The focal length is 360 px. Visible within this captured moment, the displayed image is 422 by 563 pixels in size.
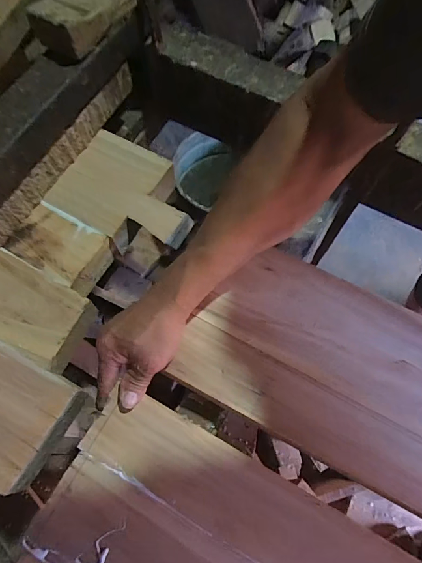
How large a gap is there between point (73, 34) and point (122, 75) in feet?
0.320

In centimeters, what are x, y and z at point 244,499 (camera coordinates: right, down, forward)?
(3.3, 21.5, 33.8)

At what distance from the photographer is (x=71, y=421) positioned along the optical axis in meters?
0.374

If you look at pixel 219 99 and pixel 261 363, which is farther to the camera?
pixel 219 99

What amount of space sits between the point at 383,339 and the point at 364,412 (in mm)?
86

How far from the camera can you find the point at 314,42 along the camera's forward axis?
4.859 feet

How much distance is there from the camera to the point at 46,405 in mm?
373

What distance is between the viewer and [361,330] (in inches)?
16.15

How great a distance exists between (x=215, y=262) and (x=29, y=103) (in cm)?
28.6

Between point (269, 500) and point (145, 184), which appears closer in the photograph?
point (269, 500)

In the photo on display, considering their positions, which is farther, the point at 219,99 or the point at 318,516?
the point at 219,99

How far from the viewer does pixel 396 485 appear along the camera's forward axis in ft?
1.135

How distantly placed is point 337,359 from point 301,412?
72 mm

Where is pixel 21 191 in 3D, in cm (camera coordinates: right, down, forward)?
(-22.5, -10.6, 43.9)

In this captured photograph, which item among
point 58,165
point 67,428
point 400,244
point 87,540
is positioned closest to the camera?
point 87,540

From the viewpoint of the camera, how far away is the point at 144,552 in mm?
318

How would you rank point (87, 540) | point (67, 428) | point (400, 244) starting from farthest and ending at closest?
point (400, 244) > point (67, 428) > point (87, 540)

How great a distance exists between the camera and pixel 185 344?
1.311 feet

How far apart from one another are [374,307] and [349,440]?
0.153 m

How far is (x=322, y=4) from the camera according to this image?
1.458 m

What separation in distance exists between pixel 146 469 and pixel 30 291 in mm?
243

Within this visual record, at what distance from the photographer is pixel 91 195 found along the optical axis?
1.580 ft

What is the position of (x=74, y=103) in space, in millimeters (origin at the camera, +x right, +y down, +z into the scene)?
(-165, -212, 455)
